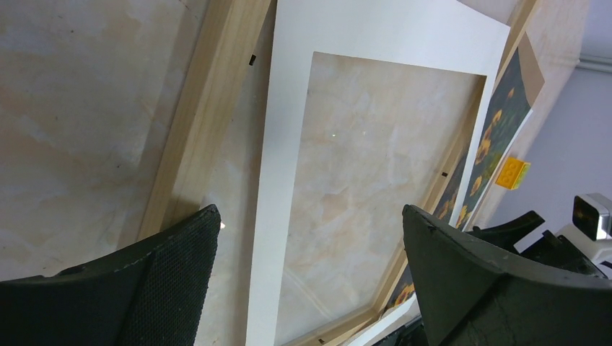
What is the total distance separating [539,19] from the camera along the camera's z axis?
40.4 cm

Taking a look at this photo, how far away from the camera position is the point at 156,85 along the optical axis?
116 mm

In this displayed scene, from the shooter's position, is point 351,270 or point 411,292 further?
point 411,292

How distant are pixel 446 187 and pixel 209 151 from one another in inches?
13.11

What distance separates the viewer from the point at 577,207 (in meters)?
0.36

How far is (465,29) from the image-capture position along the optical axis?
0.873ft

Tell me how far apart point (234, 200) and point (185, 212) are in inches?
1.46

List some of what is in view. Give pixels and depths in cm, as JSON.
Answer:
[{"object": "mat", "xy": [289, 144], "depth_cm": 17.8}]

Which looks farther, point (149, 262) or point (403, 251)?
point (403, 251)

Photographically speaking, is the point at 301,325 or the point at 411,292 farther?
the point at 411,292

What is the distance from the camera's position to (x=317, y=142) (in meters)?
0.20

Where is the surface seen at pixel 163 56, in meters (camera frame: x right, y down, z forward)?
(-0.054, -0.043, 0.114)

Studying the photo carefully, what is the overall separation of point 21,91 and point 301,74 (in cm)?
11.1

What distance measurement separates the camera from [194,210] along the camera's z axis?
13.6cm

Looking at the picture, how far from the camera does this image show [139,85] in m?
0.11

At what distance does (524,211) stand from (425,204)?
653 millimetres

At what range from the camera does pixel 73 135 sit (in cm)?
10.4

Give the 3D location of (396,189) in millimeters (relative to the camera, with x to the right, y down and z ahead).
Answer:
(86, 16, 312)
